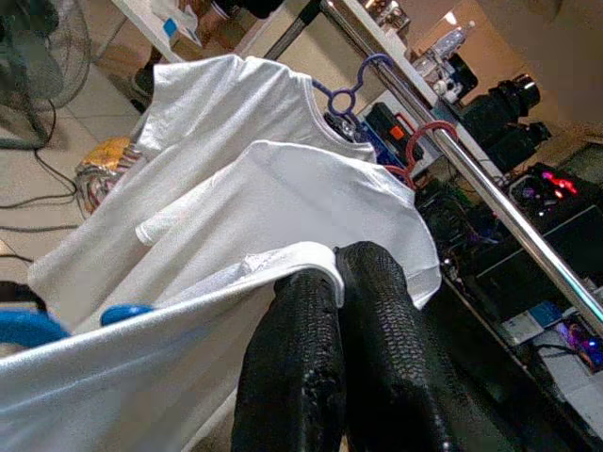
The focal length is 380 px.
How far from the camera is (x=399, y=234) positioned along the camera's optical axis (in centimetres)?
52.3

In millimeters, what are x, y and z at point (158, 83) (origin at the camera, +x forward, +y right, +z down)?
(551, -210, -200)

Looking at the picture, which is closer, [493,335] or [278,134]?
[278,134]

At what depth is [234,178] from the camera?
1.732 feet

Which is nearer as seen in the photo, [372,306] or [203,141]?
[372,306]

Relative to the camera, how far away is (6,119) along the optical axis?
3.896 feet

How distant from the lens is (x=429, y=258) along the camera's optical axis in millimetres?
533

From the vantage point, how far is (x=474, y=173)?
17.20 inches

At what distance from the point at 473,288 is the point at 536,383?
33.1 centimetres

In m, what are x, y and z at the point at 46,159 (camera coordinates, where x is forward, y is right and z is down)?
(1.191, -0.811, -0.191)

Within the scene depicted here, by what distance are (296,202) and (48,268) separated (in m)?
0.474

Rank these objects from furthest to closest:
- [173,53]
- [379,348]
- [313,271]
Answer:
[173,53]
[313,271]
[379,348]

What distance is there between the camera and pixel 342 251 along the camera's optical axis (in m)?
0.091

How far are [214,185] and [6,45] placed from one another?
97.9cm

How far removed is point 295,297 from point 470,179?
1.385ft

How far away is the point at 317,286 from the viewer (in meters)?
0.076

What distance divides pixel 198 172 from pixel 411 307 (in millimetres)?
550

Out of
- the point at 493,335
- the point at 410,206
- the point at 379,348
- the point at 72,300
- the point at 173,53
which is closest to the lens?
the point at 379,348

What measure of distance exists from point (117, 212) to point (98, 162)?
68.2cm

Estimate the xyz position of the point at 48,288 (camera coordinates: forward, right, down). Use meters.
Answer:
(0.670, -0.453, 0.123)

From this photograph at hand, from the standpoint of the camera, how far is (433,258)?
1.750ft

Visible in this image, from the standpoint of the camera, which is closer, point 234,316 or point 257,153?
point 234,316

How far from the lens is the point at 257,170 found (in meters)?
0.518
